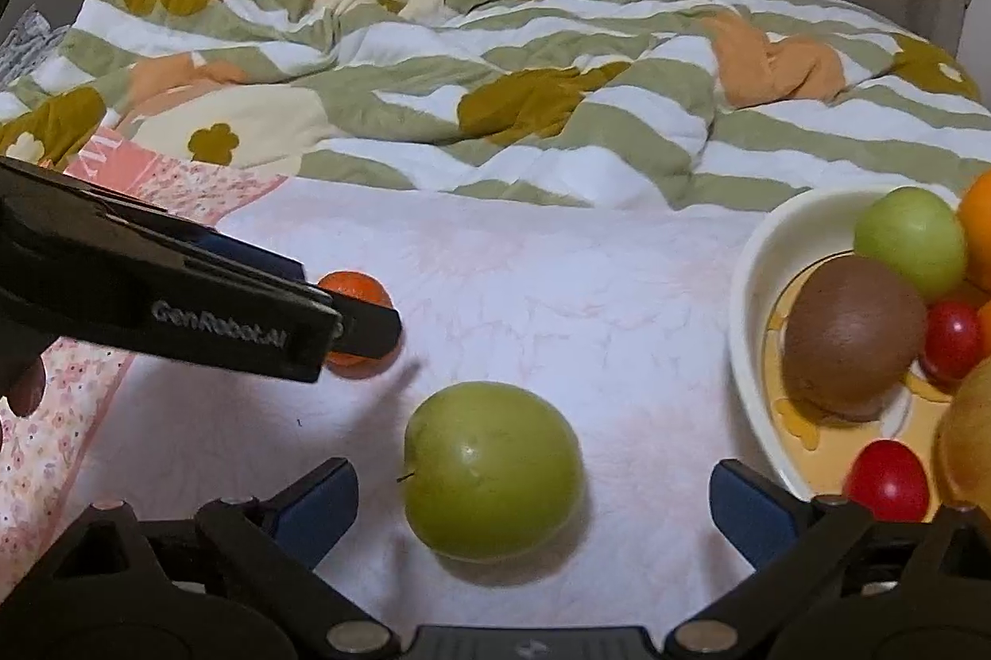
How much is the width of the green apple at (x=492, y=480)? Report lengths in centimetres. Tell me briefly.

Just about 5.2 centimeters.

